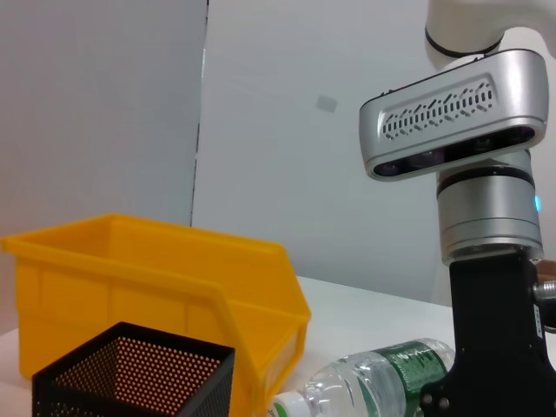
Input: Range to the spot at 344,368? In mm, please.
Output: About 402 millimetres
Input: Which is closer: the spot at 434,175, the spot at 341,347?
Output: The spot at 341,347
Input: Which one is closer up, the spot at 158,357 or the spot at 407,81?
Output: The spot at 158,357
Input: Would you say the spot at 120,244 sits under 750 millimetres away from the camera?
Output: Yes
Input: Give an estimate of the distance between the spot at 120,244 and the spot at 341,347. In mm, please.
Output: About 252 millimetres
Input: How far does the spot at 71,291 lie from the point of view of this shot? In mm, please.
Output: About 399 millimetres
